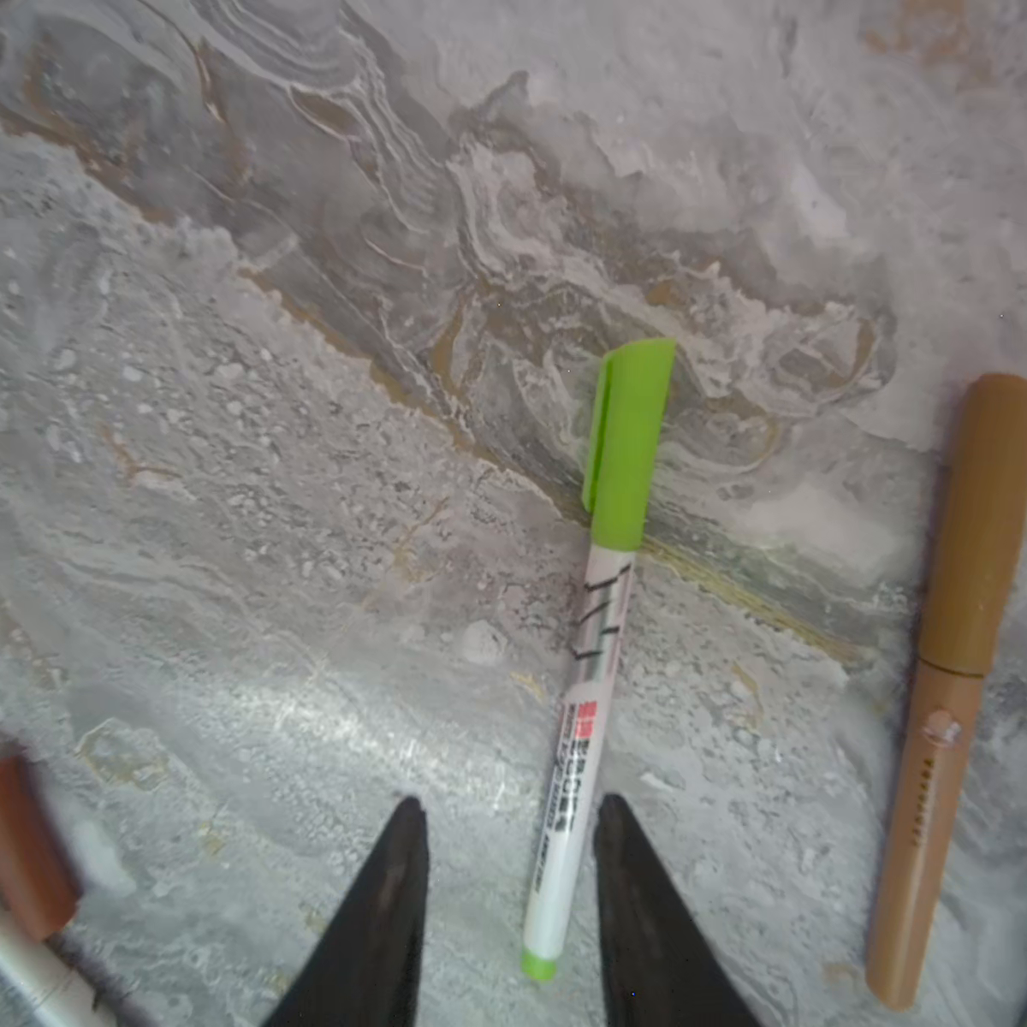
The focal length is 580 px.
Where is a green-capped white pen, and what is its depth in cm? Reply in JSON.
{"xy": [593, 677], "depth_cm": 13.6}
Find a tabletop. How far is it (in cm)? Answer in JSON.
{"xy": [179, 552], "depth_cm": 13.6}
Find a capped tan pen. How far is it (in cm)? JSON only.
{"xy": [949, 694], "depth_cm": 12.4}
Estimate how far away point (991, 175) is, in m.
0.120
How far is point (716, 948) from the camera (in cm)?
14.6
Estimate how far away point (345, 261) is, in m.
0.127
